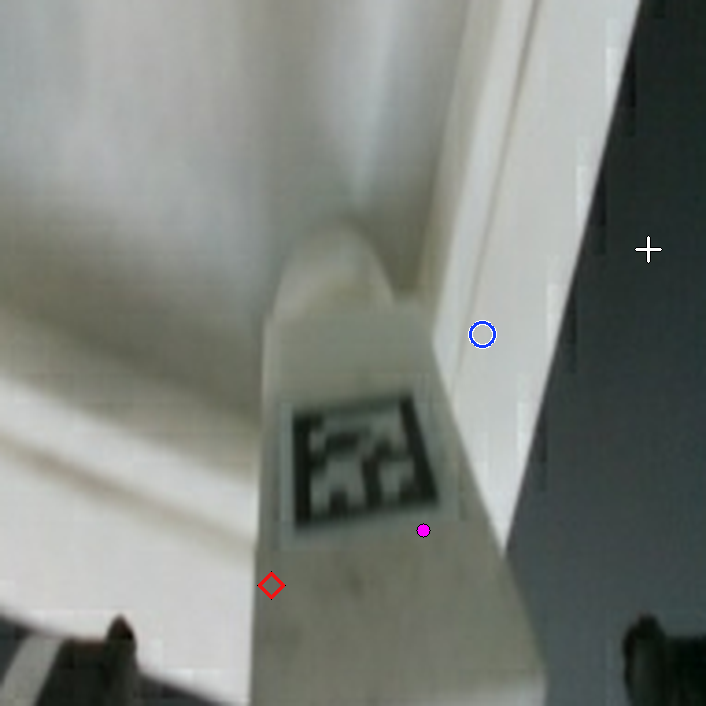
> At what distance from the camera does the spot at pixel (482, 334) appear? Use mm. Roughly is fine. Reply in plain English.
I'd say 137 mm.
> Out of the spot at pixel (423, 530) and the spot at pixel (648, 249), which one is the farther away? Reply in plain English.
It would be the spot at pixel (648, 249).
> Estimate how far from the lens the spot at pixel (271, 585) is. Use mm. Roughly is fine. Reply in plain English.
It's 73 mm away.
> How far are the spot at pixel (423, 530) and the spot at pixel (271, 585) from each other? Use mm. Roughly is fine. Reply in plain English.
Around 20 mm, point to point.
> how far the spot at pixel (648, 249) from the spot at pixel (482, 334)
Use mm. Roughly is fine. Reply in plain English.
About 65 mm, straight-line.
